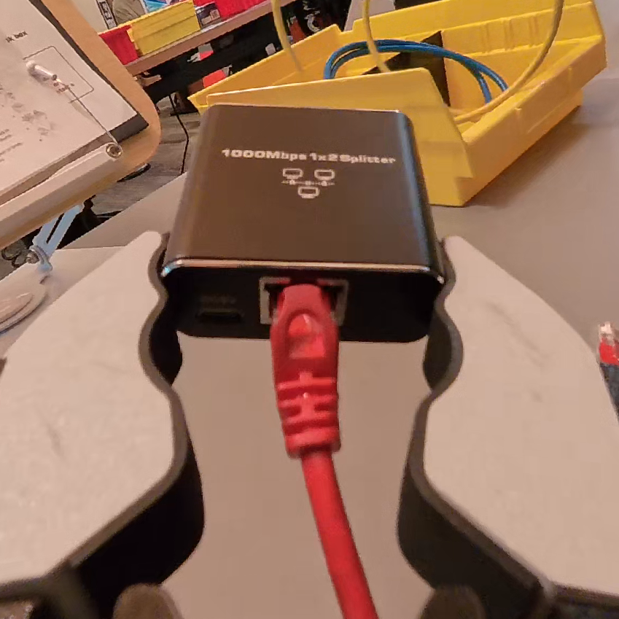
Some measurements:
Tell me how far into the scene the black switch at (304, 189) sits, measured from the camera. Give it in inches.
~4.8 inches
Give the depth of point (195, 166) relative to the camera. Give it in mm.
~126 millimeters
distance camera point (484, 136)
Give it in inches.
~15.0 inches
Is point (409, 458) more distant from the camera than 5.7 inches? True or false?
false
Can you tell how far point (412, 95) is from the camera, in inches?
~14.5 inches
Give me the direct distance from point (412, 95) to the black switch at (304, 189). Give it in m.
~0.279 meters
